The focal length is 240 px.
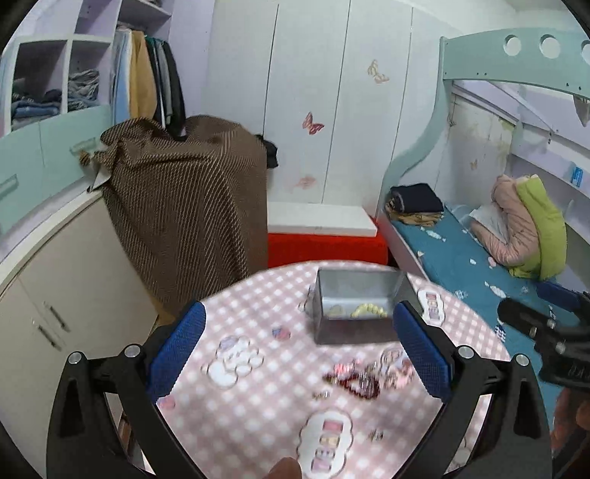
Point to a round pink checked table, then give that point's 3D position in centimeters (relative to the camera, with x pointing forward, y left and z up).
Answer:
[261, 403], at (22.3, 4.0, -19.1)

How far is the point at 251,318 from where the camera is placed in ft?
1.09

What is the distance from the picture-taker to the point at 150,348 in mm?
67

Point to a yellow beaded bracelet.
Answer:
[370,310]

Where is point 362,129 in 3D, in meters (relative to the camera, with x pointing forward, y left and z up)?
(1.222, -0.389, 0.641)

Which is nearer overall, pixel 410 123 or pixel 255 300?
pixel 255 300

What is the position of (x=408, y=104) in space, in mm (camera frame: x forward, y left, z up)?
(1122, -676, 808)

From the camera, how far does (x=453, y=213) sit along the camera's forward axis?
1.40 meters

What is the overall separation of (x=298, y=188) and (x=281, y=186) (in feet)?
0.35

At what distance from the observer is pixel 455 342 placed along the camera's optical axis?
11.43 inches

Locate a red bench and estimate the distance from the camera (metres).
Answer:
(326,248), 1.233 metres

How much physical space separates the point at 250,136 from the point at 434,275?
3.226 feet

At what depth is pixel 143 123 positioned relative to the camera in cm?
71.0

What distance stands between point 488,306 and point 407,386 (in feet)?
2.63

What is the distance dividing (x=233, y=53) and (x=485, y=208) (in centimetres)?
175.5

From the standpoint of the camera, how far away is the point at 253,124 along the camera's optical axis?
47.01 inches

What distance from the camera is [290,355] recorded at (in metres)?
0.29

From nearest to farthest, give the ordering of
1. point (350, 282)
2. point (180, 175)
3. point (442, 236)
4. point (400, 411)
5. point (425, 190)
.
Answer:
point (400, 411), point (350, 282), point (180, 175), point (442, 236), point (425, 190)

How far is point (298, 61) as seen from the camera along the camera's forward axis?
1.00 metres

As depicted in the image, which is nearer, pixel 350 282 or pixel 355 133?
pixel 350 282
